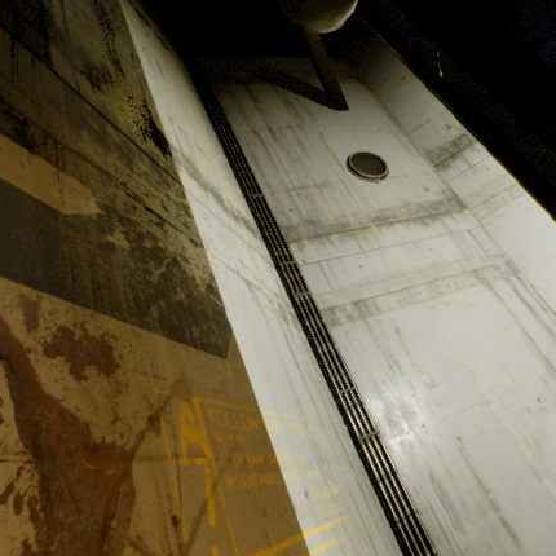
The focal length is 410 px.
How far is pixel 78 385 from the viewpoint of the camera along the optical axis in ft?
5.64

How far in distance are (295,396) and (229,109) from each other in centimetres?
636

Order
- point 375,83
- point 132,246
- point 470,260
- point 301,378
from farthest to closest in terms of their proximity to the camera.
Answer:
point 375,83, point 470,260, point 301,378, point 132,246

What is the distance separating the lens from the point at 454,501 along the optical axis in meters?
4.35

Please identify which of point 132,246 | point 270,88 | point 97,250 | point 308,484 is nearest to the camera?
point 97,250

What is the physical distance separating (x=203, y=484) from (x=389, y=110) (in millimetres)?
9024

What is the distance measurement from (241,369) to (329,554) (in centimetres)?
133

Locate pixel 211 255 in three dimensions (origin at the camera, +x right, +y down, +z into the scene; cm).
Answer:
(-58, -21, 388)

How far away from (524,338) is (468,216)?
2536mm

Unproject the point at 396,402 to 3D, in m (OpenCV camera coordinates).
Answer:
(1.47, 1.52, 4.96)

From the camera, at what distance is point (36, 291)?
1809 mm

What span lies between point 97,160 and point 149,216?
49 cm

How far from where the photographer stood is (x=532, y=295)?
247 inches

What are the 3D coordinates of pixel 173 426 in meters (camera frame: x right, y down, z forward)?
(-0.48, 0.71, 2.08)

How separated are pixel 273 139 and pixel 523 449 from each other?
643cm

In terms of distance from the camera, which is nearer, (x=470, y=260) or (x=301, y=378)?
(x=301, y=378)

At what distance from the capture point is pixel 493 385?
5.23 meters

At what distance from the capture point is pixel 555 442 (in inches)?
191

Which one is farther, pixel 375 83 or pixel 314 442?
pixel 375 83

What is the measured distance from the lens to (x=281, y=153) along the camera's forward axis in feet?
25.0

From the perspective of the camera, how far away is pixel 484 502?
4.37m

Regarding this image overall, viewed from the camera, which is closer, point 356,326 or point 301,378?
point 301,378

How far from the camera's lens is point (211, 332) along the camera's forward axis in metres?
2.99
